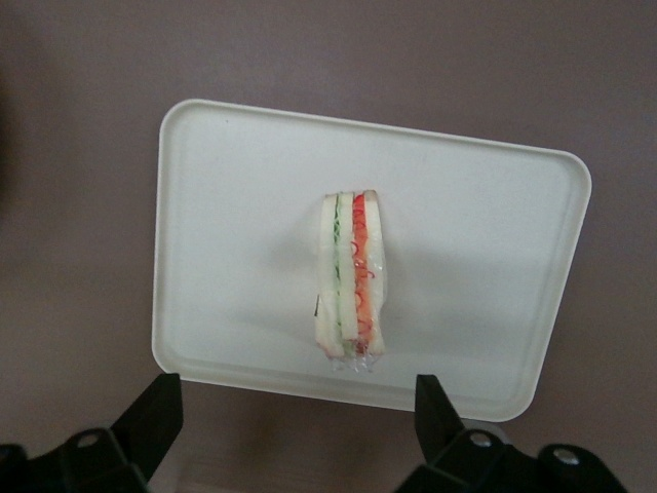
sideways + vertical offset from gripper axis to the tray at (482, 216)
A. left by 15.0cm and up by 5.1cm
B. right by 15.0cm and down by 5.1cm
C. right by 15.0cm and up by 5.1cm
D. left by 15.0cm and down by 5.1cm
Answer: C.
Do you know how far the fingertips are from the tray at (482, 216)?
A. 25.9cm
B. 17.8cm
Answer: A.
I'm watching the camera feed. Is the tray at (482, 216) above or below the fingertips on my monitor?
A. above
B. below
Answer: A.
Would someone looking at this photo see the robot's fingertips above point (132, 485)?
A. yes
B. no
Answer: A.
